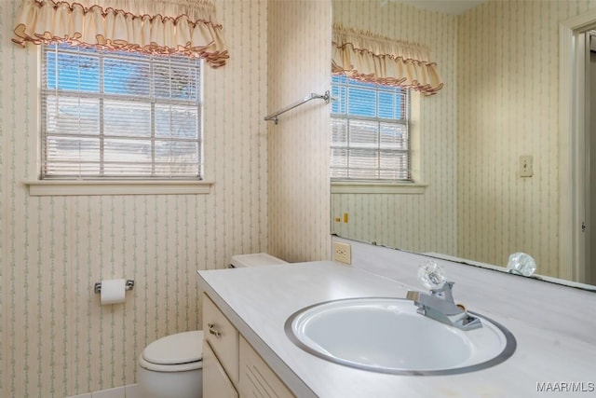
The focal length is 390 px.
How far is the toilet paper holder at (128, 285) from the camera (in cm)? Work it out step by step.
Opposite edges: (94, 288), (134, 284)
True size: about 21.8 cm
Apparent size = sqrt((134 - 94)^2 + (288 - 284)^2) = 40 px
Distance = focal length * true size / apparent size = 390 * 21.8 / 40 = 212.6 cm
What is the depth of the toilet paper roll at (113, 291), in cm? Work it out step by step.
Opposite edges: (100, 291), (125, 291)
True size: about 13.3 cm
Apparent size = 125 - 100 = 25 px
Distance = focal length * true size / apparent size = 390 * 13.3 / 25 = 207.5 cm
